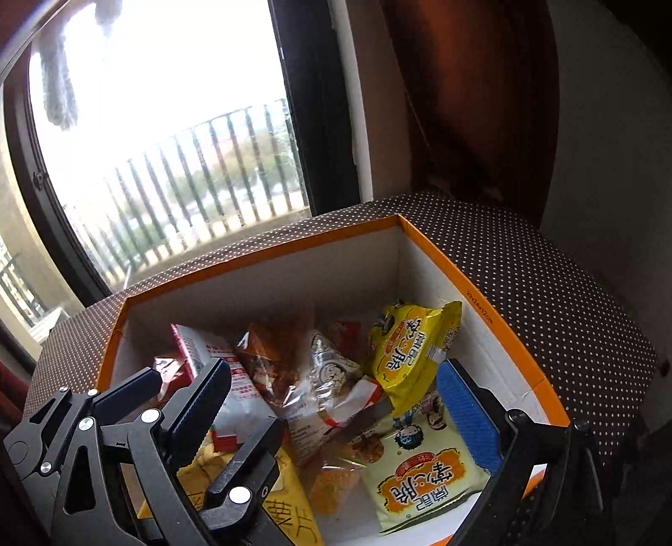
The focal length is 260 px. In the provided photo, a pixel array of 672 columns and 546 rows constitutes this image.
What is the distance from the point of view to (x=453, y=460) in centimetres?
13.1

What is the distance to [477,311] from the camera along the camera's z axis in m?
0.148

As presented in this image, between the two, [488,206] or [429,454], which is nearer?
[429,454]

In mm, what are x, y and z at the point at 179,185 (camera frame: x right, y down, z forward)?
(-377, -218, 529)

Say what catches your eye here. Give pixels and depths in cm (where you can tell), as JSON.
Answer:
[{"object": "yellow packet", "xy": [407, 349], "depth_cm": 17.5}, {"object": "balcony railing", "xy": [187, 167], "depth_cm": 51.1}, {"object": "orange-rimmed white box", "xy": [259, 260], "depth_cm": 21.4}, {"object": "pale wall", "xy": [610, 146]}]

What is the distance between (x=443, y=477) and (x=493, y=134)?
447mm

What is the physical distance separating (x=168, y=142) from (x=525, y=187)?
0.758 m

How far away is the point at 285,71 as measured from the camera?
425 mm

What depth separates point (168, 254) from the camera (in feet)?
2.019

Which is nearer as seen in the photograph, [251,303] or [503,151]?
[251,303]

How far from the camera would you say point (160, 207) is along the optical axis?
21.11 inches

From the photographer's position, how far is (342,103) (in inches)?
18.24

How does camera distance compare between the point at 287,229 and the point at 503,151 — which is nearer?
the point at 503,151

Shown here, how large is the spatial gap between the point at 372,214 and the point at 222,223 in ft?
1.305

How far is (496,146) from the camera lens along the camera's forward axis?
332mm

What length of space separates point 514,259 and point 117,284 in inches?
38.03

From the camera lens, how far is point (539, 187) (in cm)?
44.5

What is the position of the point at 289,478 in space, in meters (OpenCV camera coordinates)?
(-0.026, 0.111, 0.108)
